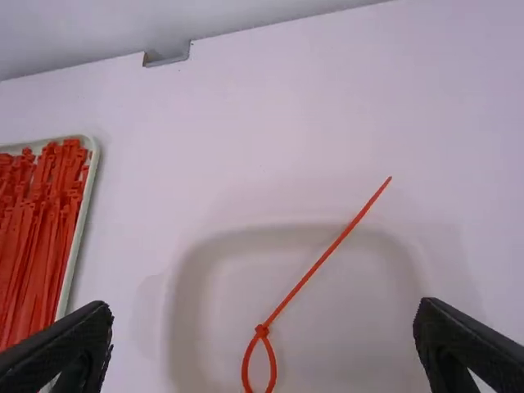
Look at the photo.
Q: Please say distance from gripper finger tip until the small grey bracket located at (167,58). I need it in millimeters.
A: approx 413 millimeters
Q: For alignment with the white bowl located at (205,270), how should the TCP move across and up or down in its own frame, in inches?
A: The sideways and vertical offset from the gripper's axis to the white bowl located at (205,270) is 2.0 inches to the left and 3.9 inches down.
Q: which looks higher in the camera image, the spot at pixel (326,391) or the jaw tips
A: In the camera image, the jaw tips appear higher than the spot at pixel (326,391).
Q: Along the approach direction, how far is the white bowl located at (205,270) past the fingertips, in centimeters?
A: The white bowl located at (205,270) is 14.9 centimeters ahead.
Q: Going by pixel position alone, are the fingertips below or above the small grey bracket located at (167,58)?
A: The fingertips appear below the small grey bracket located at (167,58) in the photo.
